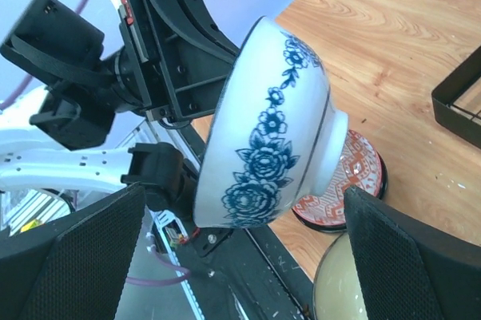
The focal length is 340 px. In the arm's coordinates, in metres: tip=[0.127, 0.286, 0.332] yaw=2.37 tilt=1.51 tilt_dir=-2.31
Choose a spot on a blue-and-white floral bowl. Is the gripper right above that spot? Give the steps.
Blue-and-white floral bowl: pixel (278, 132)
Spot straight below the gripper: (264, 208)
Offset right in the picture ≈ 0.020 m
Offset up in the picture ≈ 0.021 m
Picture right, in the arm's axes = (cos(yaw), sin(yaw)) = (cos(2.37), sin(2.37)) = (-0.717, 0.697)
Picture up, in the arm's axes = (-sin(yaw), cos(yaw)) = (-0.697, -0.717)
Move = offset right · picture right + offset up · picture up = 0.020 · (-0.717, 0.697) + 0.021 · (-0.697, -0.717) = (-0.029, -0.001) m
New position = tip + move = (0.127, 0.286) + (-0.029, -0.001) = (0.098, 0.285) m
Length of the move = √((-0.029)² + (-0.001)²) = 0.029 m
Lined up (within 0.02 m)? 0.029 ≥ 0.02, so no
